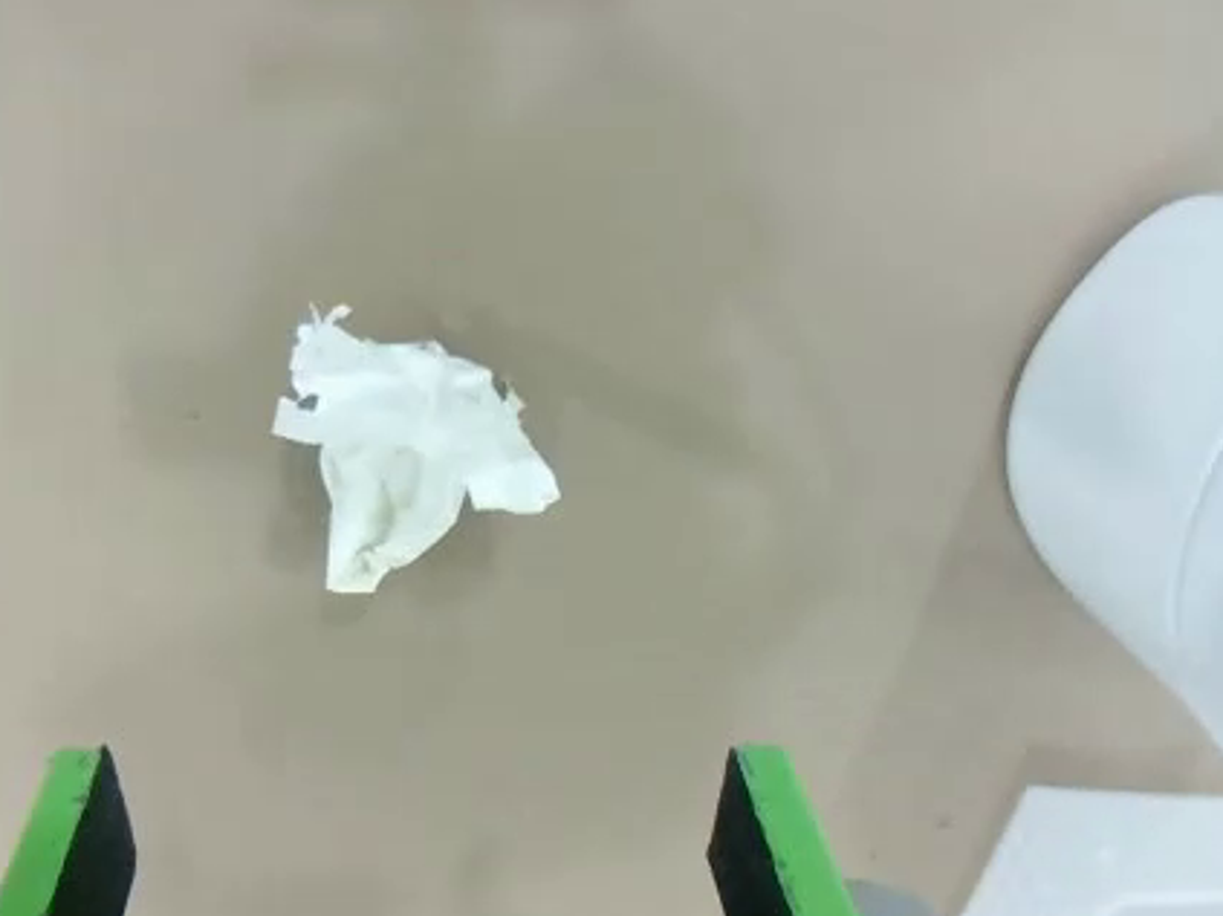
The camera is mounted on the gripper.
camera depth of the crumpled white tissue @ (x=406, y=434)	0.24 m
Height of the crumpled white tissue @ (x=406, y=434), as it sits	0.03 m
